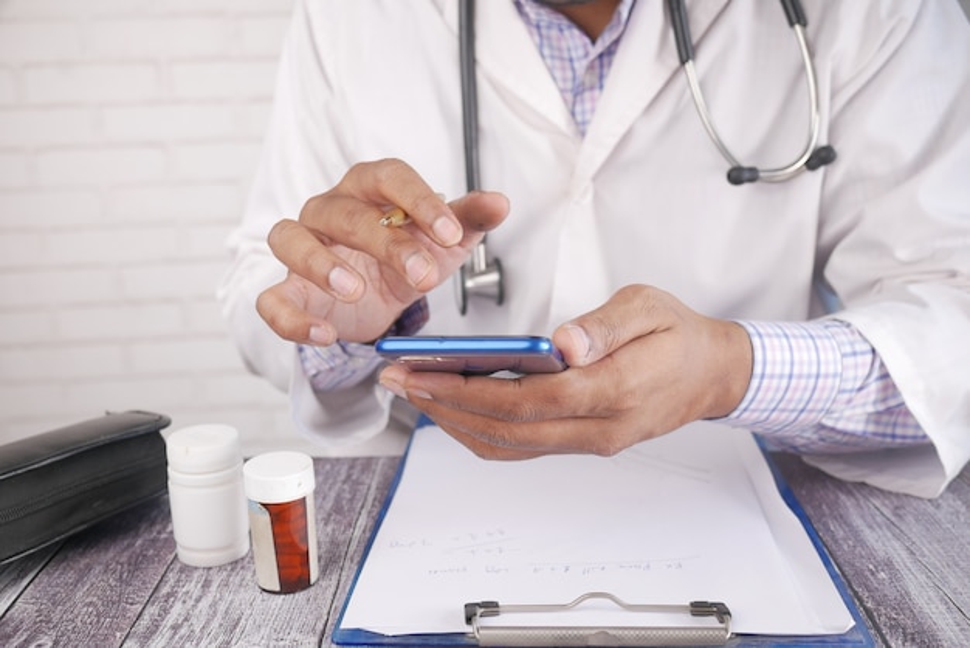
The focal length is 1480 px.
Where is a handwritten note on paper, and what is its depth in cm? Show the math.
Location: (594, 535)
Opposite edges: (375, 540), (808, 540)
Apparent size = 808 - 375 = 433 px
Physical size ≈ 23.2 cm
Depth = focal length * physical size / apparent size = 1480 * 23.2 / 433 = 79.3 cm
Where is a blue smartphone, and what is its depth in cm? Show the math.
Location: (474, 354)
Opposite edges: (375, 349), (561, 357)
Apparent size = sqrt((561 - 375)^2 + (357 - 349)^2) = 186 px
Physical size ≈ 8.8 cm
Depth = focal length * physical size / apparent size = 1480 * 8.8 / 186 = 70.0 cm
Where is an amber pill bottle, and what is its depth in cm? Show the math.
Location: (282, 520)
Opposite edges: (276, 453), (288, 592)
Apparent size = sqrt((288 - 276)^2 + (592 - 453)^2) = 140 px
Physical size ≈ 7.1 cm
Depth = focal length * physical size / apparent size = 1480 * 7.1 / 140 = 75.1 cm
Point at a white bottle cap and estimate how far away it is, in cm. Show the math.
Location: (203, 448)
Opposite edges: (166, 453), (237, 445)
Apparent size = sqrt((237 - 166)^2 + (453 - 445)^2) = 71 px
Physical size ≈ 3.8 cm
Depth = focal length * physical size / apparent size = 1480 * 3.8 / 71 = 79.2 cm
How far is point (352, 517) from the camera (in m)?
0.847
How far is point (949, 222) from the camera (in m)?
0.939
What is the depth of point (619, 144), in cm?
101.7
